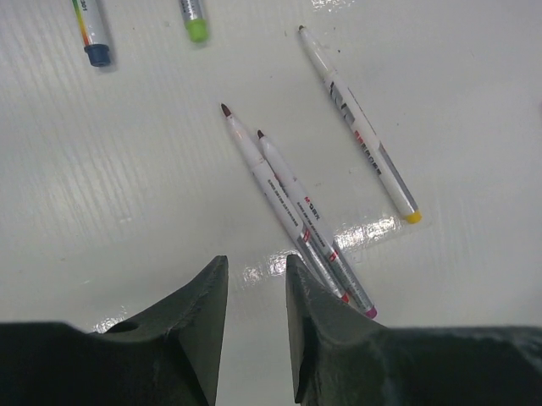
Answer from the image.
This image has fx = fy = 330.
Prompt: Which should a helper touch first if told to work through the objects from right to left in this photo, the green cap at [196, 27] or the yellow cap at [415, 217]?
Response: the yellow cap

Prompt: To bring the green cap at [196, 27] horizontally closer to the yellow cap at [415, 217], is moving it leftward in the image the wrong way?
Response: yes

